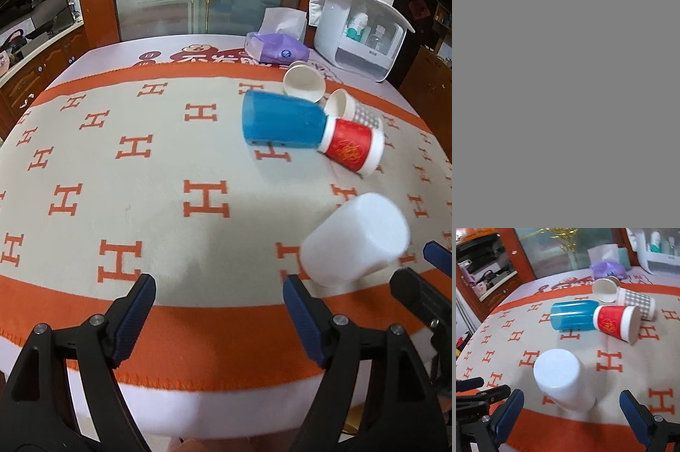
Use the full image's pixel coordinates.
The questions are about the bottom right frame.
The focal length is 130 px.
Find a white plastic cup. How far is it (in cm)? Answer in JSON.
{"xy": [563, 379], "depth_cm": 12.2}
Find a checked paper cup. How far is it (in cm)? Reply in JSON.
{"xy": [636, 302], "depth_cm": 22.8}
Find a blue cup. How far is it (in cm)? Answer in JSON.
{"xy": [574, 317], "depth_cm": 26.0}
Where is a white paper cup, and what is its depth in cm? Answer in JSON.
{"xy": [605, 290], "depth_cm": 32.0}
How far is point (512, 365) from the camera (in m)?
0.288
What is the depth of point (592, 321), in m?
0.255
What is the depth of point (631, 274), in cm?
45.5
